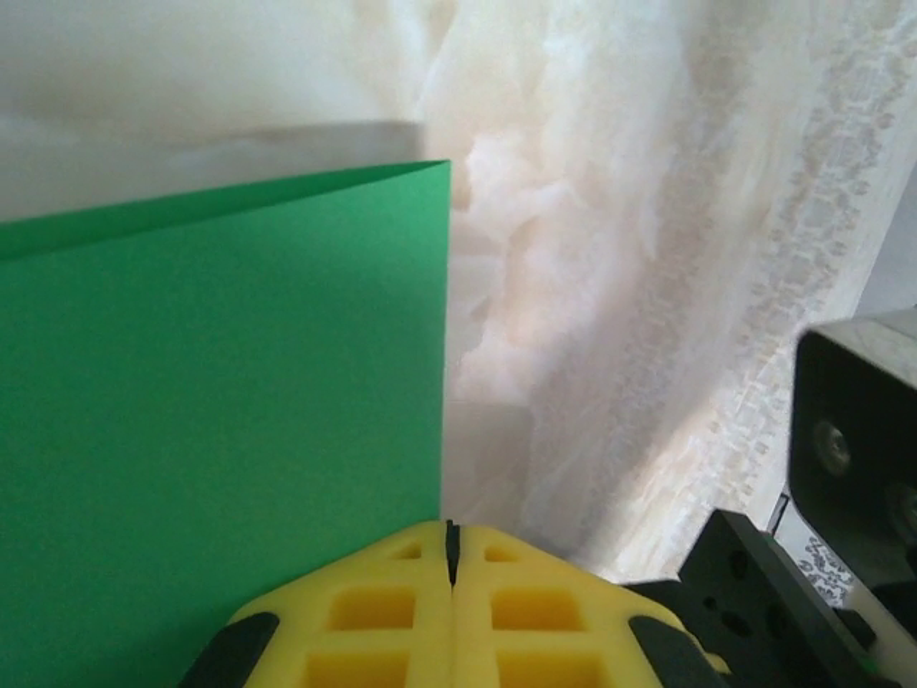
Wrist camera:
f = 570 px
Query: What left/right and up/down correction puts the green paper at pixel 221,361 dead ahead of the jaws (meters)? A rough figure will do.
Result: 0.02 left / 0.04 up
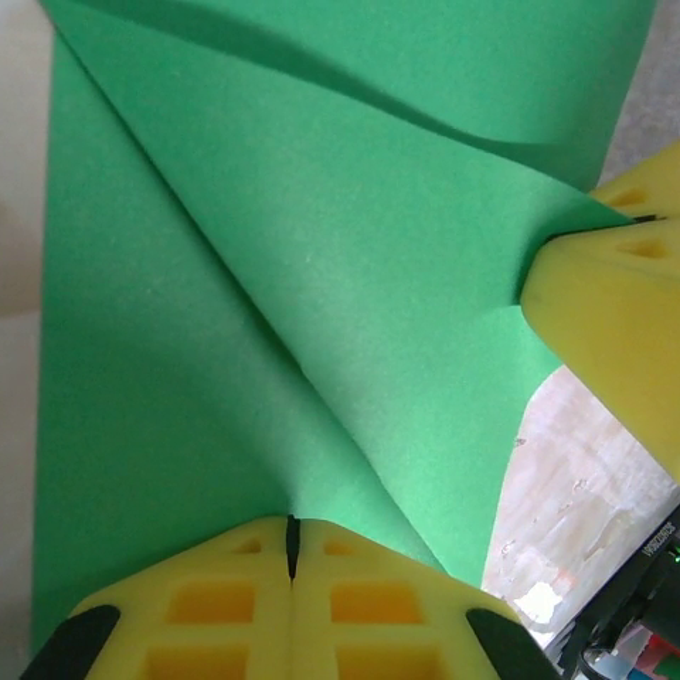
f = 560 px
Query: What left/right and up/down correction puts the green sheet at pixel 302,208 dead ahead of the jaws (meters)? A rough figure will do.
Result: 0.00 right / 0.06 up
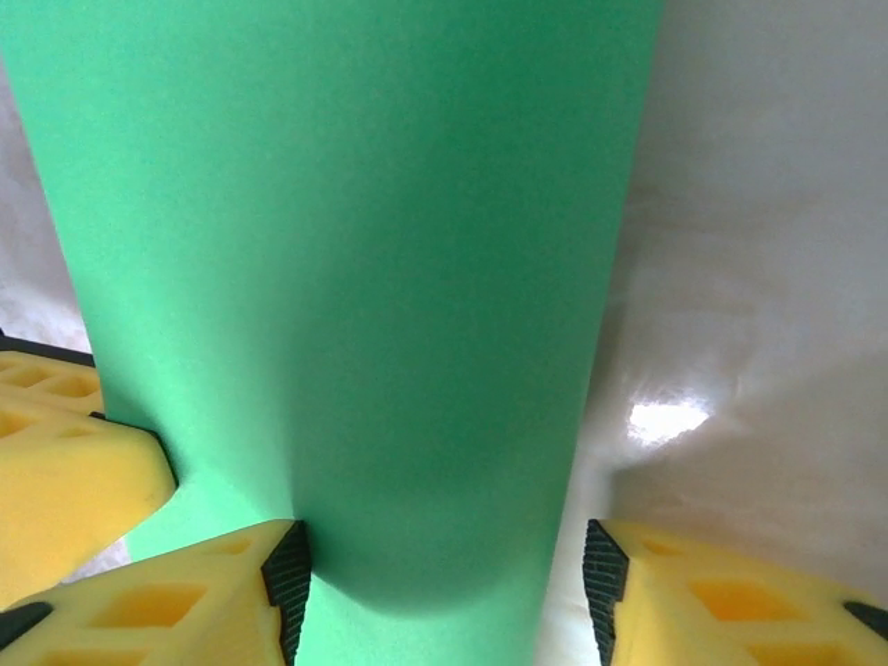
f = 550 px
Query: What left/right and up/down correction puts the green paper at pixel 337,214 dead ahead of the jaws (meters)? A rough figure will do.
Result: 0.01 left / 0.06 up
